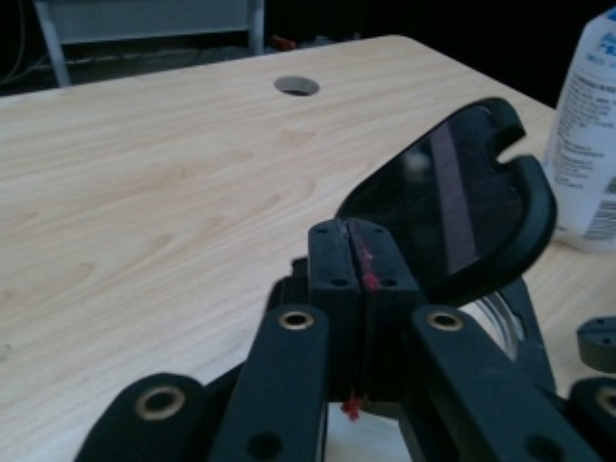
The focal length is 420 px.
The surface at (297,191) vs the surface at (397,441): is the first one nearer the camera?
No
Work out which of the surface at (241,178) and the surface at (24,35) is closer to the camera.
Should be the surface at (241,178).
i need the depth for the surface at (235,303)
239 mm or so.
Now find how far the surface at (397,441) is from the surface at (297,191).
I get 187 mm.
